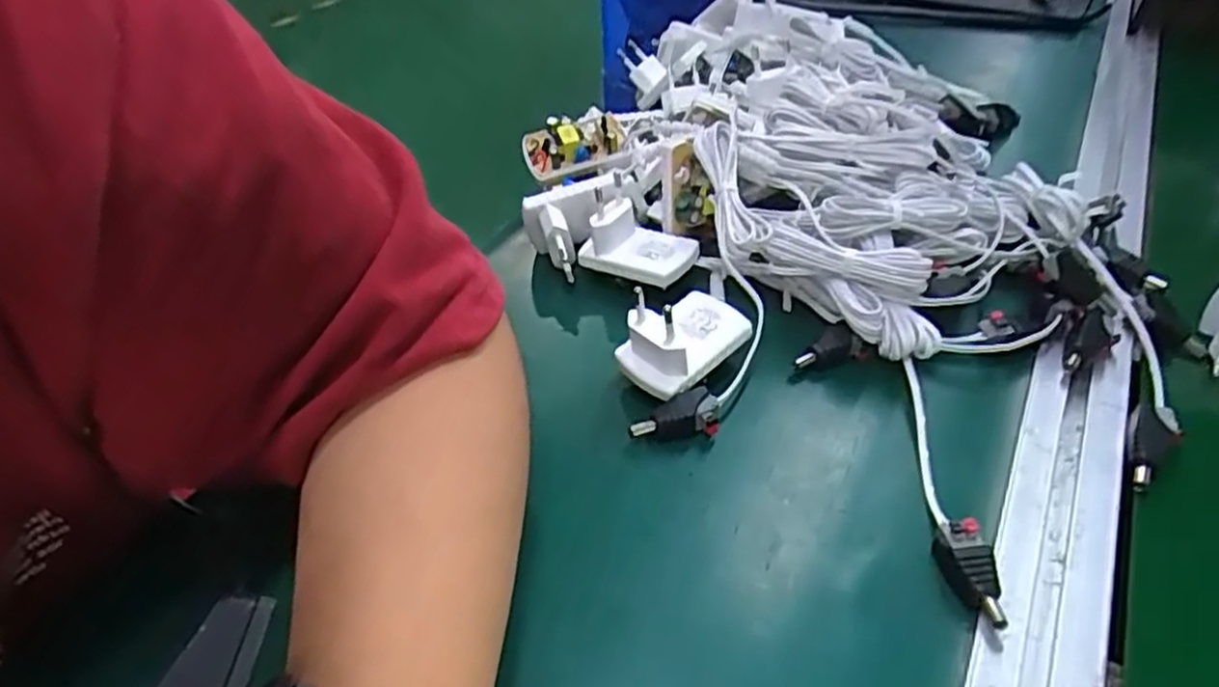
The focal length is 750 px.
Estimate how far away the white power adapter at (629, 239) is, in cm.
40.1
